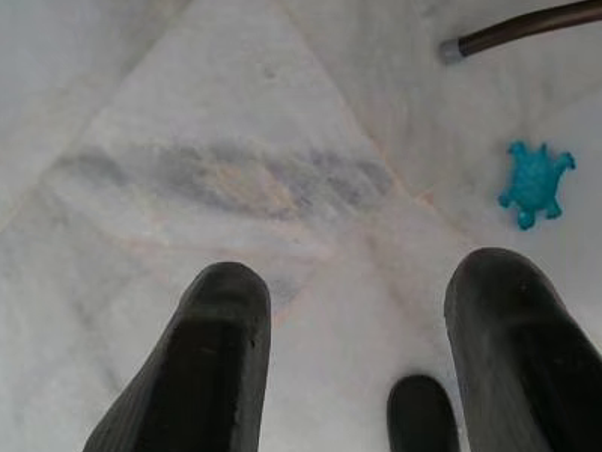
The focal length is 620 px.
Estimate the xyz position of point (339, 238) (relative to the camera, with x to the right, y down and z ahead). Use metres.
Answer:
(0.041, 0.015, 0.675)

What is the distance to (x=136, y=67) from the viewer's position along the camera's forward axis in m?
0.740

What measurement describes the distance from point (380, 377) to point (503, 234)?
0.198 m

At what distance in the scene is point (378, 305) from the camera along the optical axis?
66.0cm

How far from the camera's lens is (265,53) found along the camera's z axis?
0.719 meters

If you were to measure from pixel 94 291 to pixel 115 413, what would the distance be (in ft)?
2.198

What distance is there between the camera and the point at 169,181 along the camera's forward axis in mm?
711

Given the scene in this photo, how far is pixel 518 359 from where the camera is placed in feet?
0.230

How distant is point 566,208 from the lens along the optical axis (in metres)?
0.650

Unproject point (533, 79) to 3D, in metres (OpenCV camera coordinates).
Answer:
(0.248, -0.156, 0.674)

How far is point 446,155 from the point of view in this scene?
673 millimetres

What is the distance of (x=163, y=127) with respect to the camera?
0.722 meters

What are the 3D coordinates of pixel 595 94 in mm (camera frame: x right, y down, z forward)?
(311, -139, 665)

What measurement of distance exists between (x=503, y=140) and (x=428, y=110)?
0.282 ft

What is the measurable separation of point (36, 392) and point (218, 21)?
464mm

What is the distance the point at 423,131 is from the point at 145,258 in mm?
335

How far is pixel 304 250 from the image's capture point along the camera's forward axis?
67.9 cm

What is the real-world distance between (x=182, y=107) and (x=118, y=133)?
8.0cm
